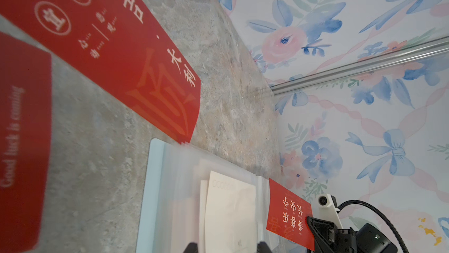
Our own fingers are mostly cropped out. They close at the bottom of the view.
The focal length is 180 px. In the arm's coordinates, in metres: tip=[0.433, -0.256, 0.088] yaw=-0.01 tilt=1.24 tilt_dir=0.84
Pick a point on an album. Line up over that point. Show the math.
Album: at (154, 206)
Going straight down, the gripper lands at: (138, 239)
Offset right in the picture ~ 0.009 m
Offset up in the picture ~ 0.021 m
Picture right, in the arm's axes = (cos(yaw), sin(yaw)) = (cos(-0.01), sin(-0.01)) = (1.000, -0.010)
Picture up, in the arm's axes = (-sin(yaw), cos(yaw)) = (0.010, 1.000)
Move = offset right * picture right + offset up * picture up = 0.009 * (1.000, -0.010) + 0.021 * (0.010, 1.000) = (0.009, 0.021) m
New position = tip + move = (0.433, -0.256) + (0.009, 0.021) = (0.442, -0.235) m
Length of the move = sqrt(0.009**2 + 0.021**2) = 0.023 m
Lined up before the move (within 0.02 m)? 0.023 >= 0.02, so no
